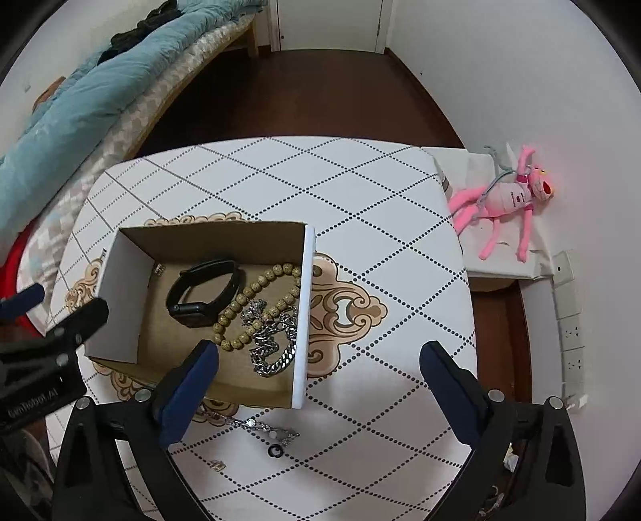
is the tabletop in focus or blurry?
mostly in focus

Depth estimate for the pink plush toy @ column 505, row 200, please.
50.7 cm

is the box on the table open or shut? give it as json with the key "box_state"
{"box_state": "open"}

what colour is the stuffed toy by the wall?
the stuffed toy is pink.

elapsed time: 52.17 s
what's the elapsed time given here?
the elapsed time is 52.17 s.

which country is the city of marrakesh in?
morocco

